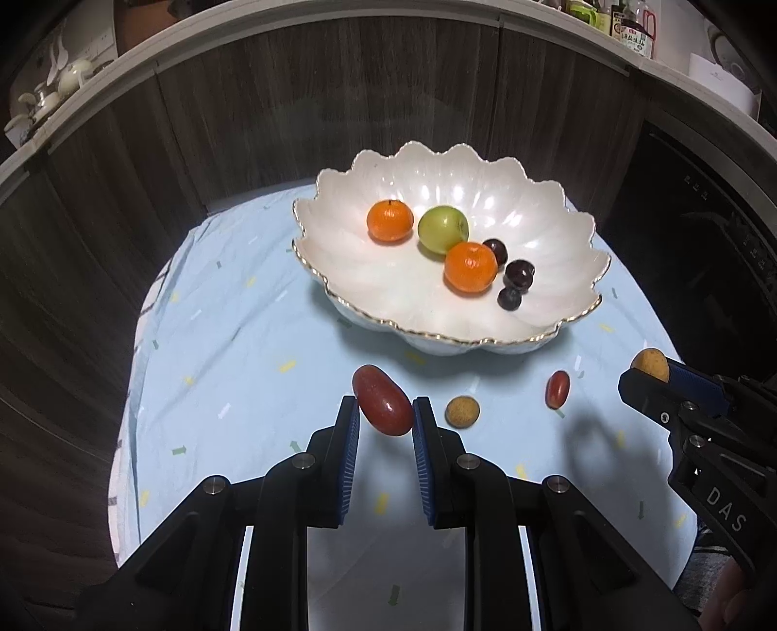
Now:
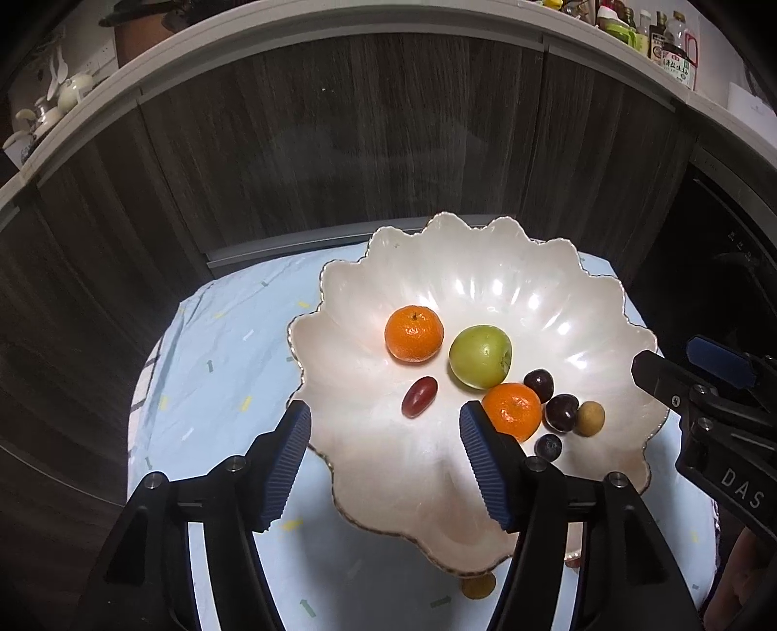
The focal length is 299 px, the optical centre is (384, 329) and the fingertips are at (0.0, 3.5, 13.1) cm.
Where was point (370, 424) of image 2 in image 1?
[357, 278]
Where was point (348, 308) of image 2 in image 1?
[338, 205]
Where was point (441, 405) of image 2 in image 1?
[412, 268]
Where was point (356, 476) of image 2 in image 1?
[349, 304]
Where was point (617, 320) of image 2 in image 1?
[560, 213]
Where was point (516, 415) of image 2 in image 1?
[474, 259]
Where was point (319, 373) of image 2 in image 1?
[317, 237]
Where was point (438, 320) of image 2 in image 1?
[409, 209]
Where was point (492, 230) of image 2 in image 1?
[451, 153]
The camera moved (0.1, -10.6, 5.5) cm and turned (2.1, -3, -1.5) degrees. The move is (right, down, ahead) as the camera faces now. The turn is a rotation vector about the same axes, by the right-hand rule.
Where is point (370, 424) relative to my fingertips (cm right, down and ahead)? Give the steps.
Same point in image 1: (357, 278)
Lens distortion: small
Corrected for the turn = (357, 278) rotated by (-2.1, 3, 1.5) degrees = (374, 289)
Parallax in y = 289 - 424 = -135 px
Pixels from centre = 289 - 329 = -40 px
Depth = (focal length · move down - pixels from centre · move ahead) / parallax = (299 · (-10.6) - (-40) · 5.5) / (-135) = (-3169.4 - (-220)) / (-135) = -2949.4 / (-135) = 21.8 cm
Right of the camera ≈ -1.1 cm
Down from the camera ≈ 7.2 cm
From the fingertips = (right, down, depth) - fingertips = (-1.1, 7.2, 21.8) - (0.0, 3.5, 13.1) = (-1.1, 3.7, 8.7) cm
If I closed now, would that point be between the fingertips? no
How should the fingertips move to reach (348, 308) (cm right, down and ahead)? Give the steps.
Same point in image 1: (338, 205)
Lens distortion: too large to triangulate
Depth ≈ 24.3 cm
Right of the camera = (x - centre x) · depth / focal length = (348 - 384) · 24.3 / 299 = -2.9 cm
Down from the camera = (y - centre y) · depth / focal length = (308 - 329) · 24.3 / 299 = -1.7 cm
From the fingertips = (right, down, depth) - fingertips = (-2.9, -1.7, 24.3) - (0.0, 3.5, 13.1) = (-2.9, -5.2, 11.2) cm
If I closed now, would that point be between the fingertips? no
